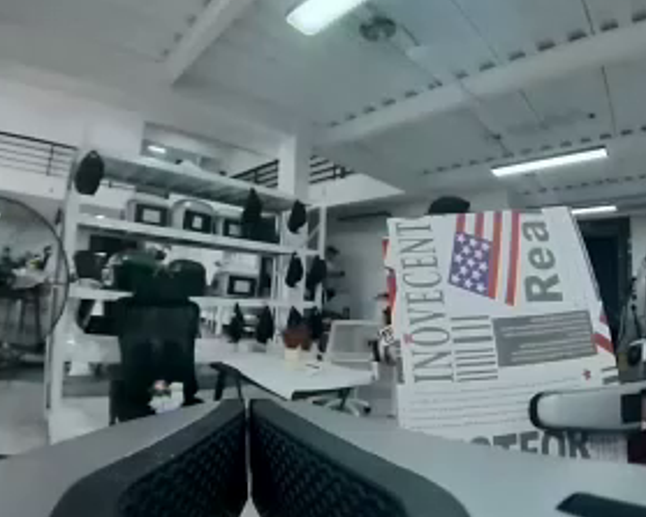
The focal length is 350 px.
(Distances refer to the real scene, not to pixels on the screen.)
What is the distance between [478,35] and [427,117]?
0.959 meters

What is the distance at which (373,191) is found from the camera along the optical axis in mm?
5386

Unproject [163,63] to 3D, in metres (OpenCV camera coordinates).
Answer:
(-1.275, -1.622, 2.418)

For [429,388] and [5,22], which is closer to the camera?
[429,388]

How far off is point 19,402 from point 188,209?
183.9 cm

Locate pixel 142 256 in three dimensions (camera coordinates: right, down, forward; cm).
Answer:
(-112.6, 0.0, 200.1)

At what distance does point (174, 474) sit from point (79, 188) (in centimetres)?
206.4

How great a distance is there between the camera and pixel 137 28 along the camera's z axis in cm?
197.4

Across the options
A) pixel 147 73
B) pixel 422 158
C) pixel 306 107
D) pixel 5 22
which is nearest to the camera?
pixel 5 22

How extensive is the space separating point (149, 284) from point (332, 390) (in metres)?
1.167

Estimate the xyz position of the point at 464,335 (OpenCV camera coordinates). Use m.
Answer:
(0.105, 0.057, 0.260)

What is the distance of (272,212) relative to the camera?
3129 millimetres

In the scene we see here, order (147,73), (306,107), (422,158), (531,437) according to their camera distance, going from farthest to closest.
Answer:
(422,158) > (306,107) > (147,73) > (531,437)

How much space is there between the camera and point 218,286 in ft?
7.936

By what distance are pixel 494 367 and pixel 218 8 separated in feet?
7.421

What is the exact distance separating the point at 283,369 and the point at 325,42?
2.284 metres

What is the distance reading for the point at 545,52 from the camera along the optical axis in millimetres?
2259

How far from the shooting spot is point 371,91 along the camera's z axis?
301.4cm

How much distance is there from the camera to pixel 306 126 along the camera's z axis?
3546mm

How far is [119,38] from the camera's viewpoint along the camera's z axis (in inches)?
79.75

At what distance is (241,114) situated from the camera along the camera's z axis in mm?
3004

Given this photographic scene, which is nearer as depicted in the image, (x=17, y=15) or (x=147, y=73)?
(x=17, y=15)
